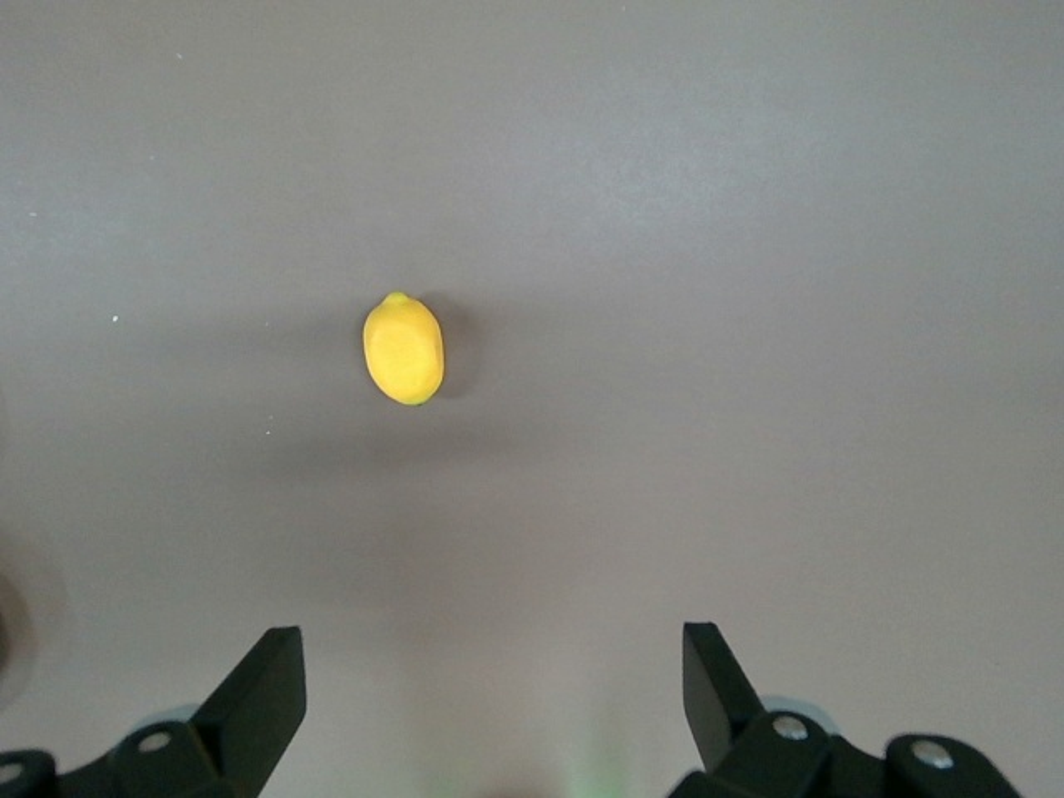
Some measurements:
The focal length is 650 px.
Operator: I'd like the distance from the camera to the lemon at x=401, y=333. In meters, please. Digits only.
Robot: 0.492
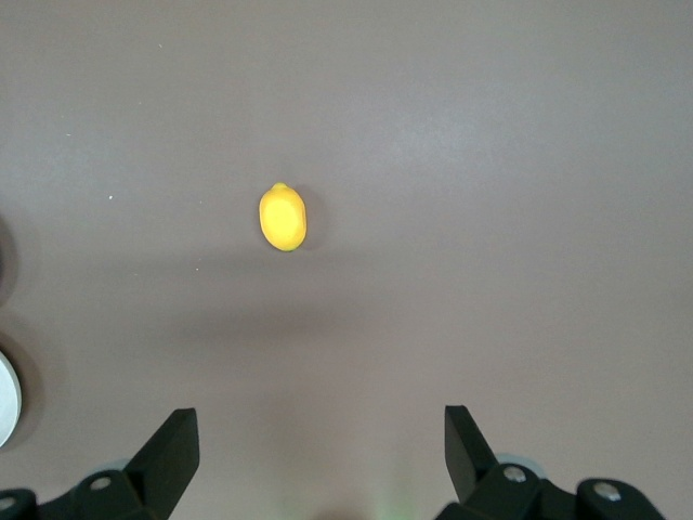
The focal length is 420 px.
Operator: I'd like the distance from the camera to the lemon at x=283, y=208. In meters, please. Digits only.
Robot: 0.537
